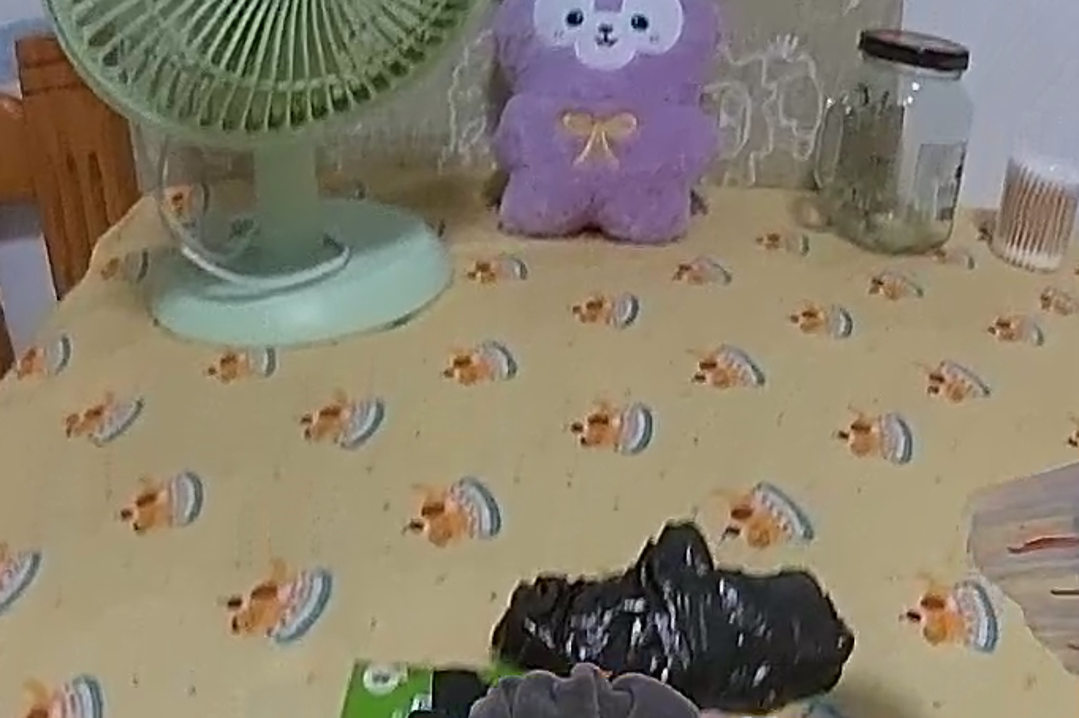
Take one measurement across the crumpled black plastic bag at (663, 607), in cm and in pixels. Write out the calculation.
Actual size ≈ 9.9 cm
Edge pixels: (534, 580), (851, 648)
Apparent size = √((851 - 534)² + (648 - 580)²) = 324 px
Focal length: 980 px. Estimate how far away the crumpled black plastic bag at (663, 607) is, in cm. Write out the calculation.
Distance = focal length · actual size / apparent size = 980 · 9.9 / 324 = 29.9 cm
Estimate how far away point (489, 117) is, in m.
0.64
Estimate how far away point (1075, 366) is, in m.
0.48
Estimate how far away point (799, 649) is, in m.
0.28
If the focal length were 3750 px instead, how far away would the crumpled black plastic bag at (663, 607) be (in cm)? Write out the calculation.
Distance = focal length · actual size / apparent size = 3750 · 9.9 / 324 = 114.6 cm
